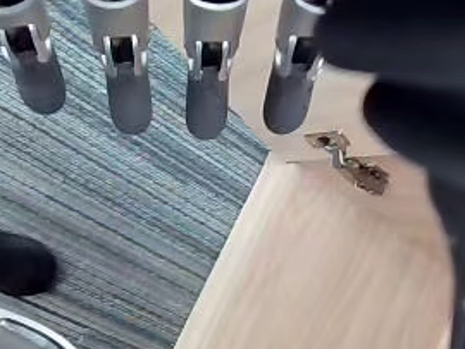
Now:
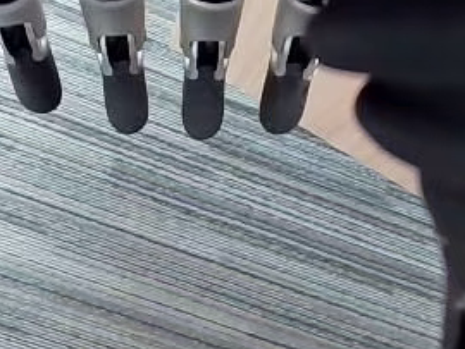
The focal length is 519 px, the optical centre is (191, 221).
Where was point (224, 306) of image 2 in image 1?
[26, 165]
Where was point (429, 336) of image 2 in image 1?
[207, 226]
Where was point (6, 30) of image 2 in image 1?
on the gripper
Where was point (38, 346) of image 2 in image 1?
out of view
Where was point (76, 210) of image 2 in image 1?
out of view
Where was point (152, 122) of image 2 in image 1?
out of view
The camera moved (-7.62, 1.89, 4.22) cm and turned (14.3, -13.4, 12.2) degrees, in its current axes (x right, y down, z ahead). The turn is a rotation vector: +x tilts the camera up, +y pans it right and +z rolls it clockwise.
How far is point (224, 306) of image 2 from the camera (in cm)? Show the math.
In image 1: (26, 165)
Lens distortion: small
Corrected for the turn = (26, 165) rotated by (-14.3, 13.4, -12.2) degrees = (157, 317)
Disparity in x = 157 - 224 = -67 px
Pixels from centre = 157 - 191 = -34 px
Depth = (focal length · move right - pixels from centre · move ahead) / disparity = (519 · (-7.62) - (-34) · 4.22) / (-67) = (-3954.78 - (-143.48)) / (-67) = -3811.3 / (-67) = 56.9 cm
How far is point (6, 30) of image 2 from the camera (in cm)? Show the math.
In image 1: it moves with the camera, so can't triangulate
Estimated depth ≈ 13.1 cm
